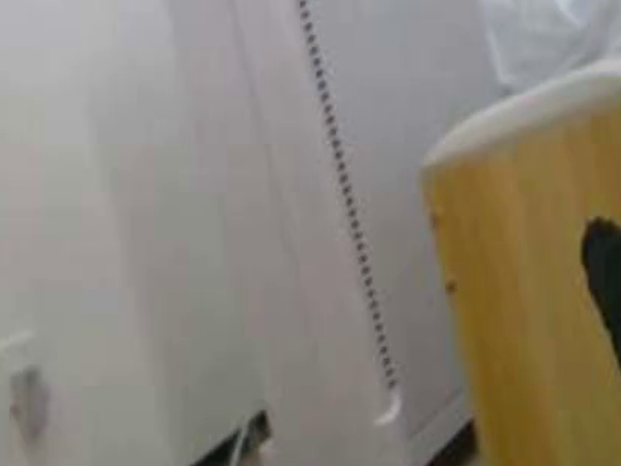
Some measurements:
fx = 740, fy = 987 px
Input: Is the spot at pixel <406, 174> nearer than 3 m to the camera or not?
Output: Yes
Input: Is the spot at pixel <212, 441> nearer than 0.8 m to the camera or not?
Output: No
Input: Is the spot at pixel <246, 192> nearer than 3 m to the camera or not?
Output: Yes
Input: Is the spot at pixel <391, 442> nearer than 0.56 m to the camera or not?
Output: No
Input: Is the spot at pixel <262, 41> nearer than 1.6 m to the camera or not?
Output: Yes
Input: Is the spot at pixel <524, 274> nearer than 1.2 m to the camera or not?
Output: Yes
